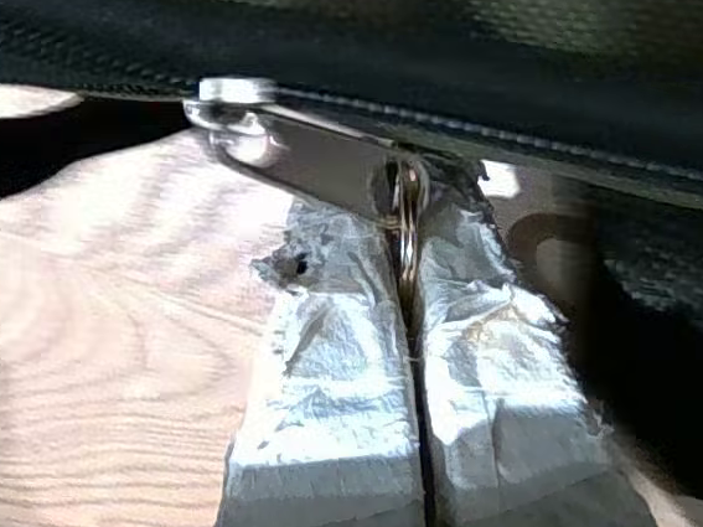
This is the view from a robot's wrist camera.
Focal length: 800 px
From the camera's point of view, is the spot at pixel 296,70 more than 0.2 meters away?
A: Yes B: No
B
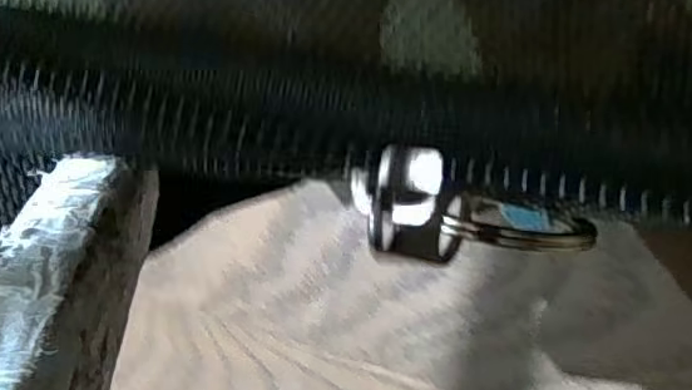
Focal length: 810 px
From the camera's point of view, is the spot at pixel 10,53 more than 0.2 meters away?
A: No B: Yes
A
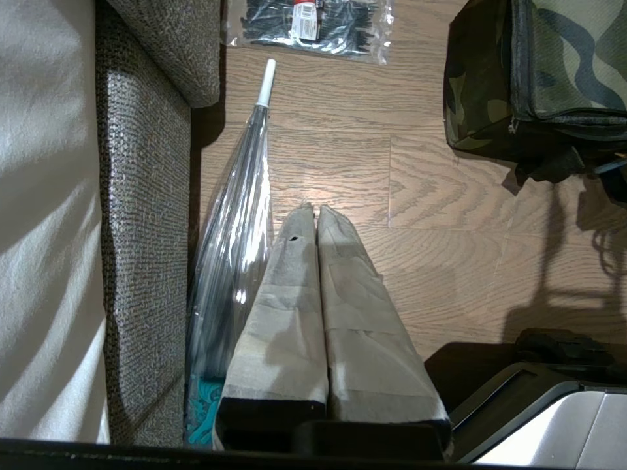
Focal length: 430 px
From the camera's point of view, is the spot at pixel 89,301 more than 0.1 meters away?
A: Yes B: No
A
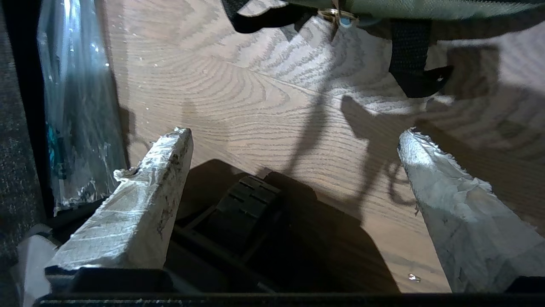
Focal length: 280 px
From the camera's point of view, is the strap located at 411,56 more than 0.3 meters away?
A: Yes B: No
B
